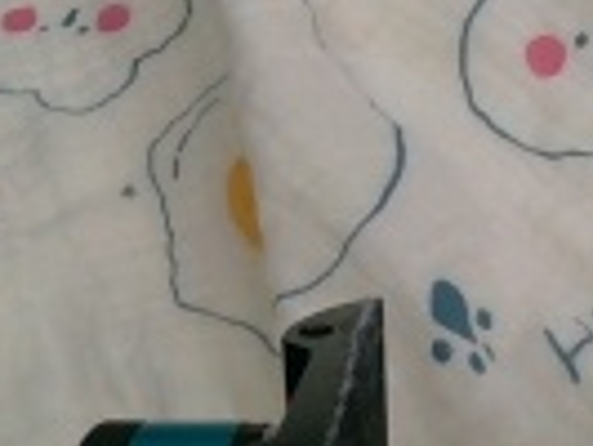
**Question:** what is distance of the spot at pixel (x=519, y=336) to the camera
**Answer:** 15.0 cm.

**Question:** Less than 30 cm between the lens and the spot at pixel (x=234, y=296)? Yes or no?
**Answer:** Yes.

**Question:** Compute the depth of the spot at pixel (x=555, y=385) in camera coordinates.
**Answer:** 14.3 cm.

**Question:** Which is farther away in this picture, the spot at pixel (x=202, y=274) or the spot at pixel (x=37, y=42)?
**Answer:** The spot at pixel (x=37, y=42).

